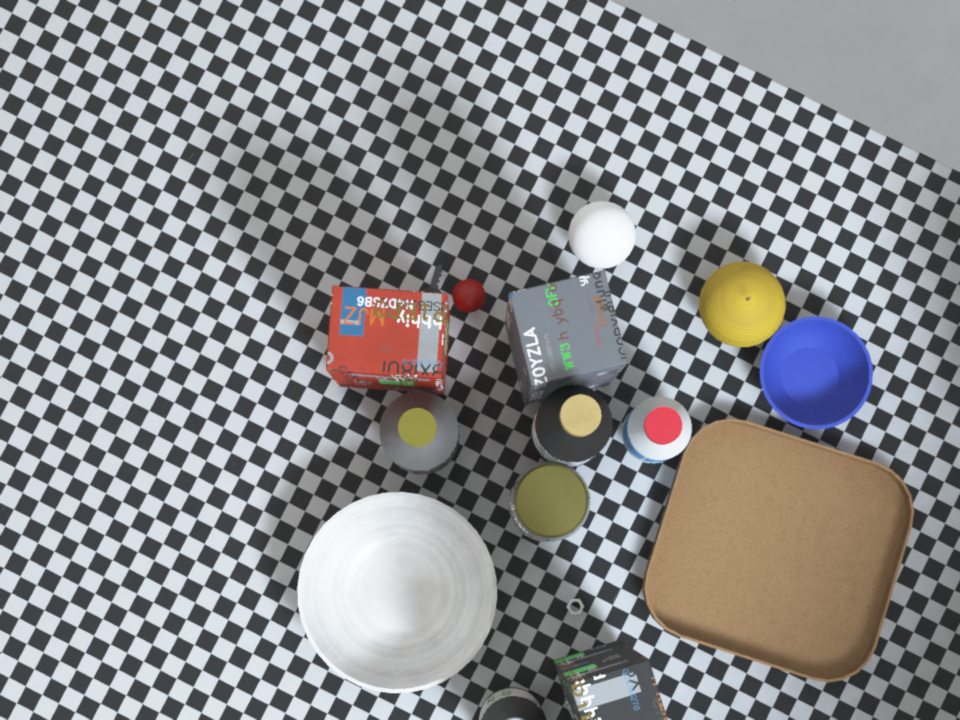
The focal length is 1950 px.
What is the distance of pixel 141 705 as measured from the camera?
1.634 meters

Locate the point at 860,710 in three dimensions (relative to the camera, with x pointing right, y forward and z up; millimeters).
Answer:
(320, 1635, -294)

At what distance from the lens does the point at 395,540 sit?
1642mm

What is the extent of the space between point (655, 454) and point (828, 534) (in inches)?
7.15

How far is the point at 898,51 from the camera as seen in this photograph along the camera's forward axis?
100.89 inches

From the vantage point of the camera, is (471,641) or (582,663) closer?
(582,663)

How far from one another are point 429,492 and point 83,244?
0.366 metres

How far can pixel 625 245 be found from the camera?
162.6cm

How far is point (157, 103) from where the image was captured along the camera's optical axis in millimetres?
1683

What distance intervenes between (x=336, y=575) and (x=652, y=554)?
26.5 cm

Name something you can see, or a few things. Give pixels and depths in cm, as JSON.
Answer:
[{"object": "bowl", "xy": [816, 372], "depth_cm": 165.9}, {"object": "bottle", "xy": [656, 429], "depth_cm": 155.3}]

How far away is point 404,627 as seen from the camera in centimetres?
163.7

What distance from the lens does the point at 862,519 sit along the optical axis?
164.8 centimetres

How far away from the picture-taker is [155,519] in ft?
5.410

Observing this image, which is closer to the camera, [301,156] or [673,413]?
[673,413]

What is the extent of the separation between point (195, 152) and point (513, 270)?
11.52 inches

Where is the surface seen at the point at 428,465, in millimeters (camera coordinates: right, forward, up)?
(-41, 1552, -84)
